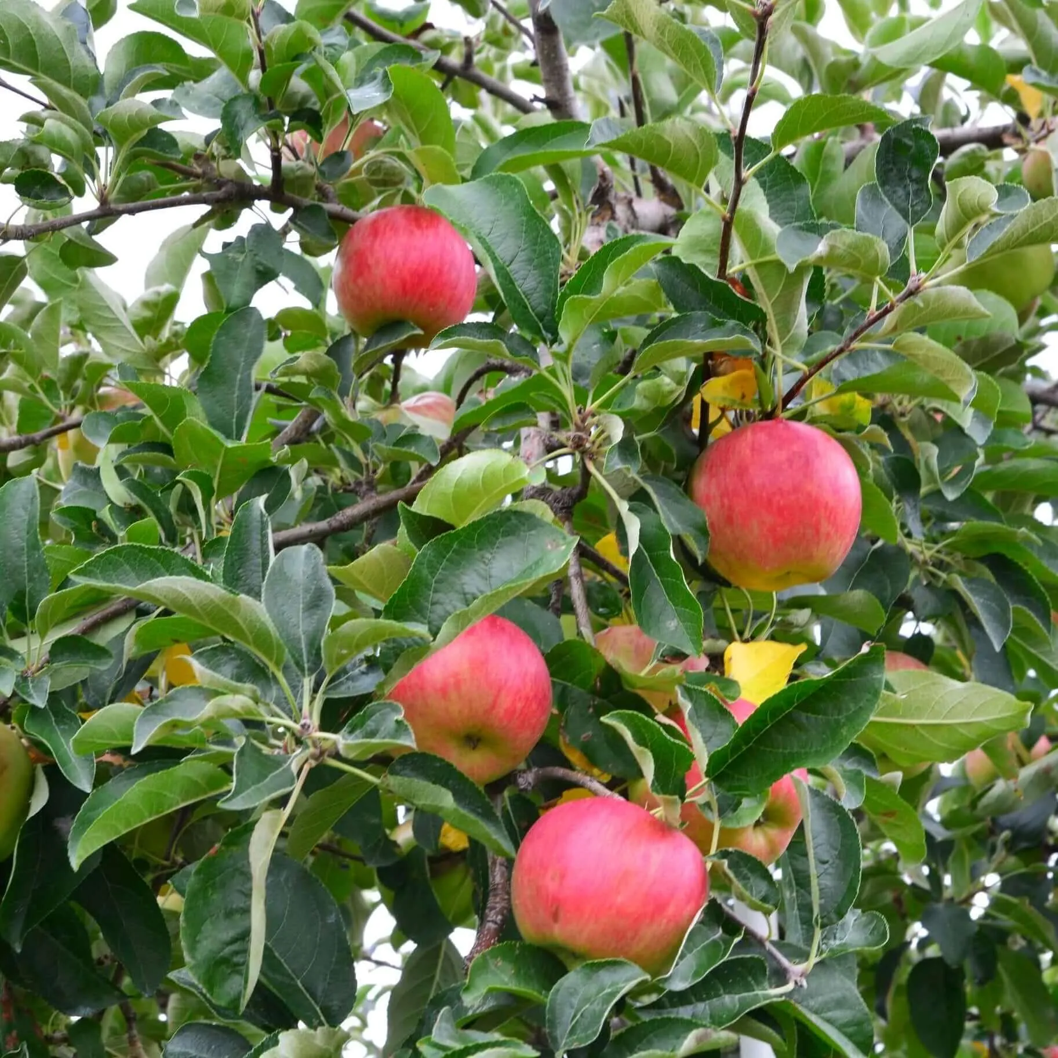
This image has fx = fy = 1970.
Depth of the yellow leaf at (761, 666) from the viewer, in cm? About 85.2 cm from the camera.
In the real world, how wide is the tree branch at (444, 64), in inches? Around 0.3 in across.
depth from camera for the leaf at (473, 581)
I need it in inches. 30.0 in, roughly.
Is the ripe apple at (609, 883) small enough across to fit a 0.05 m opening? No.
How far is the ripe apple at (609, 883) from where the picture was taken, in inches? About 29.0 in.
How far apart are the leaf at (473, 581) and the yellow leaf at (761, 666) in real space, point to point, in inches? Looks like 6.1 in.
